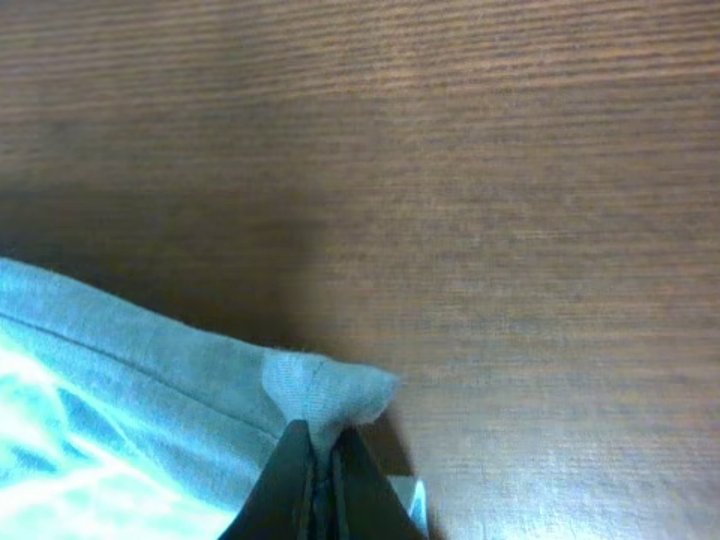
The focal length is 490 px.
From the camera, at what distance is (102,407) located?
5.41 inches

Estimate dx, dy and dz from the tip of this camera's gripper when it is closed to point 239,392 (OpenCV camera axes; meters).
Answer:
(-0.028, 0.001, 0.045)

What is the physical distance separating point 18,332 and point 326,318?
0.09 m

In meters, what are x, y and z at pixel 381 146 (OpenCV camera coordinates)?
(0.006, -0.037, 0.148)

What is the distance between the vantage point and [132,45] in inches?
5.88

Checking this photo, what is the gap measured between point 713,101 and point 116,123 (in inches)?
7.05

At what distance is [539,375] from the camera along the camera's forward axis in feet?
0.49

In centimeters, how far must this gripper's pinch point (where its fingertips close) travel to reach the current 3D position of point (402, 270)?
6.8

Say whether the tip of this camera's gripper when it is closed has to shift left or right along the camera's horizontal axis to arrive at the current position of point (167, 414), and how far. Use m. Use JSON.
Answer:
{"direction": "left", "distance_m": 0.048}

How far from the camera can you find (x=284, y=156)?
0.15 m

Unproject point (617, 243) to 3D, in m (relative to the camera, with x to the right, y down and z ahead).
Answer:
(0.075, -0.008, 0.148)

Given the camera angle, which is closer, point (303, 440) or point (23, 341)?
point (303, 440)

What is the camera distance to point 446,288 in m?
0.15

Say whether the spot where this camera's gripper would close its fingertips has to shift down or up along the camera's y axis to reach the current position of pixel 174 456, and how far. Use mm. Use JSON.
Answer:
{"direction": "down", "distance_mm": 20}

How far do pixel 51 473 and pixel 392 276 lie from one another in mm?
122

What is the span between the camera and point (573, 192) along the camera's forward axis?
0.485 ft

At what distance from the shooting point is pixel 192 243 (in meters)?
0.15

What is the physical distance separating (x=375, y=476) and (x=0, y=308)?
13.1cm

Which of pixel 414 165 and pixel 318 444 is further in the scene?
pixel 414 165

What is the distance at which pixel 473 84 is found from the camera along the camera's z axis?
0.15 m

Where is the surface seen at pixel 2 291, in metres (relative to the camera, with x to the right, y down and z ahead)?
(-0.108, 0.007, 0.138)

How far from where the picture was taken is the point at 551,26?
5.79 inches

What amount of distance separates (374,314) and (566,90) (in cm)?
8.7

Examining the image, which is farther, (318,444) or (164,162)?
(164,162)

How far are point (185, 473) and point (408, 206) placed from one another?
0.335 ft
